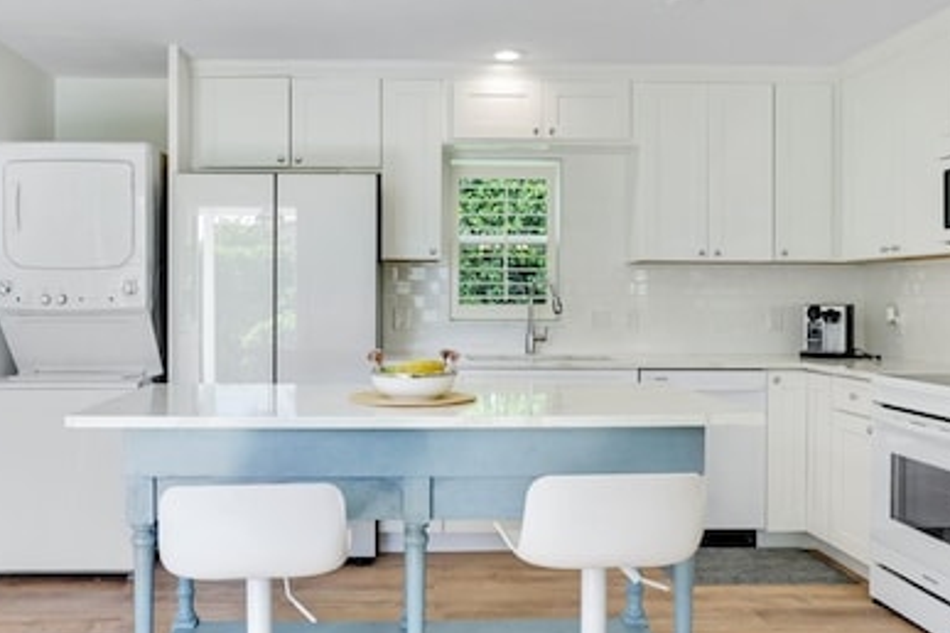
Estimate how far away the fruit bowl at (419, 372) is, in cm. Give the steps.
Edges: (370, 375), (456, 375)
Physical span ≈ 23.7 cm
Span in the image = 456 − 370 = 86 px
Focal length ≈ 820 px
Distance = focal length × physical span ÷ span in the image = 820 × 23.7 ÷ 86 = 226.0 cm
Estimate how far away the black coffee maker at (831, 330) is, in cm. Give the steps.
Edges: (802, 331), (854, 331)
Physical span ≈ 26.9 cm
Span in the image = 854 − 802 = 52 px
Distance = focal length × physical span ÷ span in the image = 820 × 26.9 ÷ 52 = 424.2 cm
